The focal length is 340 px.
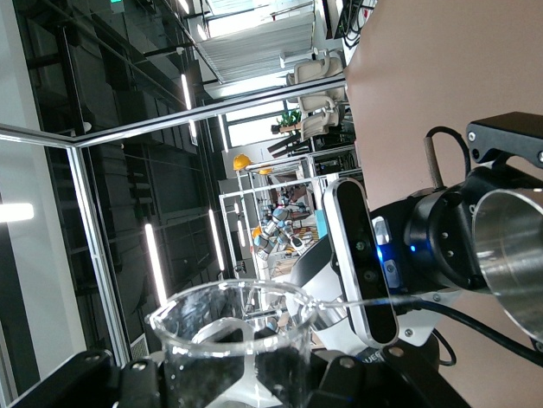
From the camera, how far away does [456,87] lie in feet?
1.69

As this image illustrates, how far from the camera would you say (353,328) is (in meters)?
0.25

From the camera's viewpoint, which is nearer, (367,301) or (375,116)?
(367,301)

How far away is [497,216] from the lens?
138 mm

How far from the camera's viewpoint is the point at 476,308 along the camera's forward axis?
0.58 meters

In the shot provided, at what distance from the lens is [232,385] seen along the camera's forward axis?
0.317 feet

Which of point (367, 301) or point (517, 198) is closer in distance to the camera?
point (517, 198)

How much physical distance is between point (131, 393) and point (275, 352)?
0.04 m

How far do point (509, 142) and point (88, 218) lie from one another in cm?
154.1

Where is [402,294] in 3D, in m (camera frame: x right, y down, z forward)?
(0.100, 0.068, 0.252)

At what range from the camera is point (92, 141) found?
4.820ft

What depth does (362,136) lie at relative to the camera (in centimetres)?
118.9

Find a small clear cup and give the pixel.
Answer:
[232,339]

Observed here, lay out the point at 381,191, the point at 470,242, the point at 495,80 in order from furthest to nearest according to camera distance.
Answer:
the point at 381,191
the point at 495,80
the point at 470,242

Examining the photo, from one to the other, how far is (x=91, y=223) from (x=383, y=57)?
127.9cm

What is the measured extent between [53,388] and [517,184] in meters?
0.23

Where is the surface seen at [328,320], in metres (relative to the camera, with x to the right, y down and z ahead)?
(0.055, 0.112, 0.321)

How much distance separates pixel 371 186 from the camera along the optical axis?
1211mm
